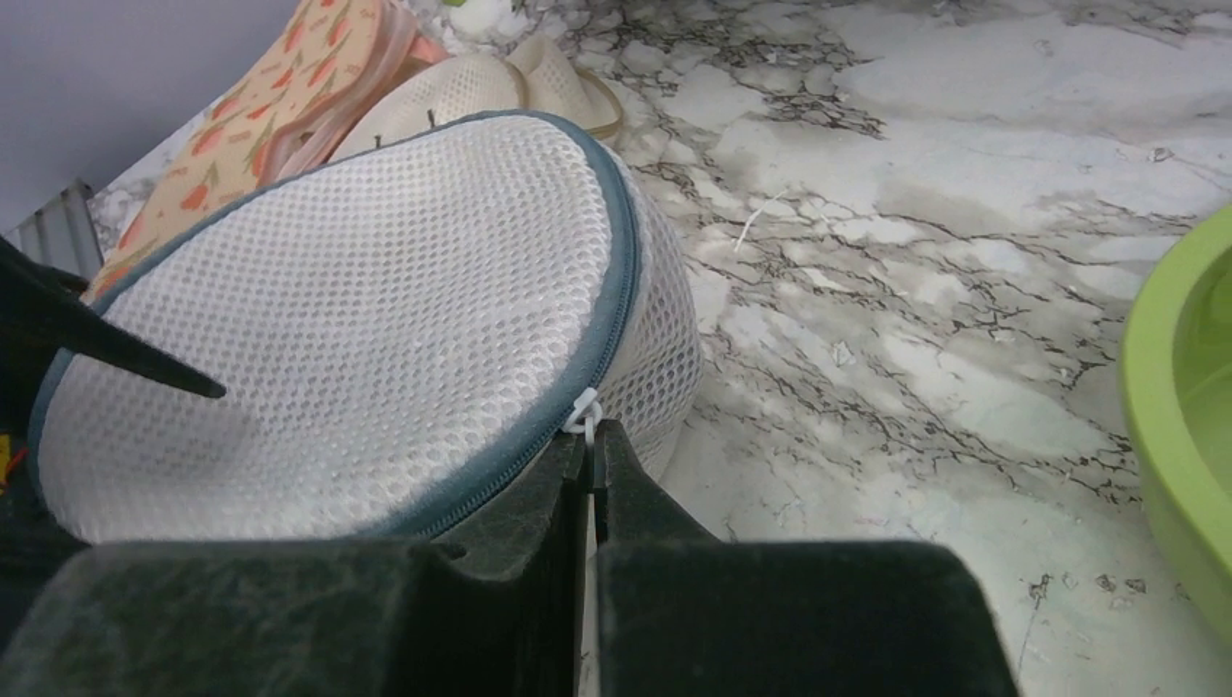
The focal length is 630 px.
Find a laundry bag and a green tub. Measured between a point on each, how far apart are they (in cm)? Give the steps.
Laundry bag: pixel (413, 296), depth ~ 17.1 cm
Green tub: pixel (1178, 330), depth ~ 13.7 cm
Difference in the image plane ~ 17.9 cm
Depth difference = 17.1 - 13.7 = 3.4 cm
Straight-line distance = sqrt(difference in the image plane**2 + depth difference**2) = sqrt(17.9**2 + 3.4**2) = 18.2 cm
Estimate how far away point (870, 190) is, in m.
0.278
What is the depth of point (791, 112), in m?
0.319
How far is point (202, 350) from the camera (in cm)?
17.4
